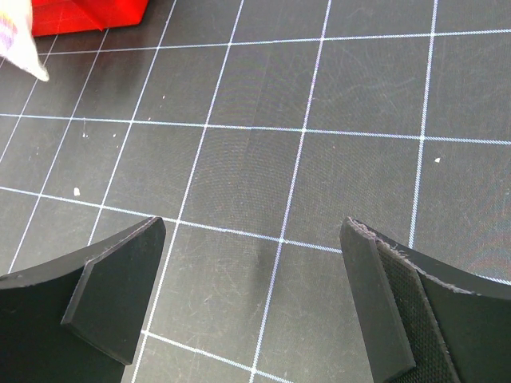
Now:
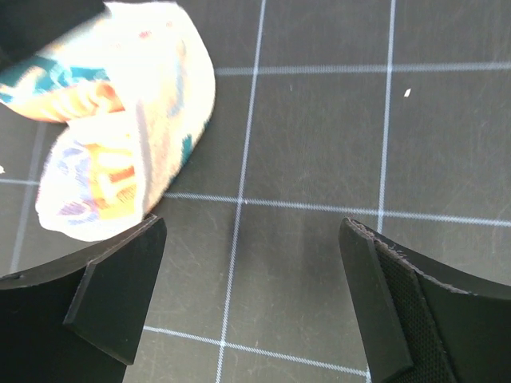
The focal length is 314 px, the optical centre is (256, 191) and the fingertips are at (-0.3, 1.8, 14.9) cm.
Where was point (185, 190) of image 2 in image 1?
[233, 227]
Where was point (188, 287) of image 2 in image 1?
[227, 314]
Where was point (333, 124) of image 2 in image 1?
[369, 181]
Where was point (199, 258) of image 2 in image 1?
[240, 288]
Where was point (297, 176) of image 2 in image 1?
[334, 224]
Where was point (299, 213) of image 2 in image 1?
[334, 257]
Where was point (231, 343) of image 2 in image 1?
[261, 371]
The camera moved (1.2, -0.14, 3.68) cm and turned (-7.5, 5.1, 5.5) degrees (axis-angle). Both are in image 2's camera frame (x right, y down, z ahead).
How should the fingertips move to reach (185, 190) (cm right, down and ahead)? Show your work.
In image 1: (233, 227)
Lens distortion: small
Without the rotation = (233, 227) rotated by (7.5, -5.1, -5.5) degrees = (207, 189)
Disparity in x = 207 − 185 = 22 px
Pixels from centre = 207 − 256 = -49 px
Depth = (focal length × move right − pixels from centre × move ahead) ÷ disparity = (314 × 1.2 − (-49) × 3.68) ÷ 22 = (376.8 − (-180.32)) ÷ 22 = 557.12 ÷ 22 = 25.3 cm
Right of the camera = (x − centre x) × depth ÷ focal length = (185 − 256) × 25.3 ÷ 314 = -5.7 cm
Down from the camera = (y − centre y) × depth ÷ focal length = (190 − 191) × 25.3 ÷ 314 = -0.1 cm
From the fingertips = (right, down, depth) − fingertips = (-5.7, -0.1, 25.3) − (-0.3, 1.8, 14.9) = (-5.4, -1.9, 10.4) cm
Between the fingers? no
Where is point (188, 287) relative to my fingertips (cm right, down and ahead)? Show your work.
In image 1: (227, 314)
Lens distortion: small
Without the rotation = (227, 314) rotated by (7.5, -5.1, -5.5) degrees = (210, 273)
Disparity in x = 210 − 188 = 22 px
Pixels from centre = 210 − 256 = -46 px
Depth = (focal length × move right − pixels from centre × move ahead) ÷ disparity = (314 × 1.2 − (-46) × 3.68) ÷ 22 = (376.8 − (-169.28)) ÷ 22 = 546.08 ÷ 22 = 24.8 cm
Right of the camera ≈ -5.5 cm
Down from the camera ≈ 7.7 cm
From the fingertips = (right, down, depth) − fingertips = (-5.5, 7.7, 24.8) − (-0.3, 1.8, 14.9) = (-5.2, 5.9, 9.9) cm
Between the fingers? no
